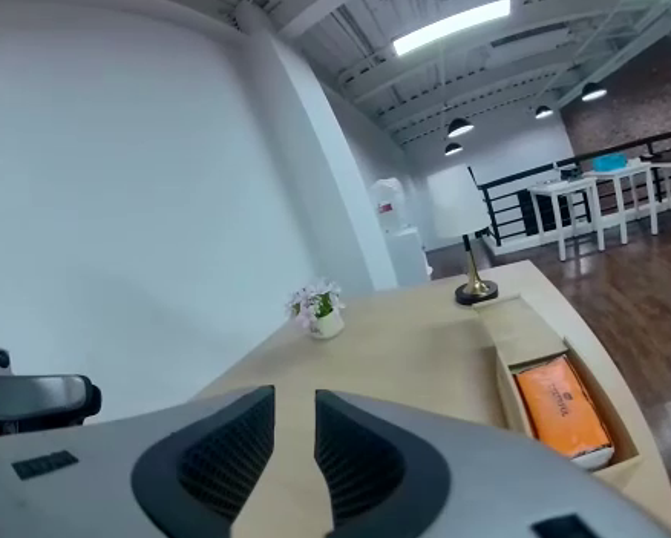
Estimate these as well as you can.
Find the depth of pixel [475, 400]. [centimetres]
approx. 34.0 cm
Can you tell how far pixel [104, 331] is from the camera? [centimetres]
approx. 42.6 cm
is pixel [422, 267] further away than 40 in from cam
yes
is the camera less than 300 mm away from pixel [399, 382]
no
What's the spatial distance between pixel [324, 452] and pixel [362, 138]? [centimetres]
approx. 381.0 cm
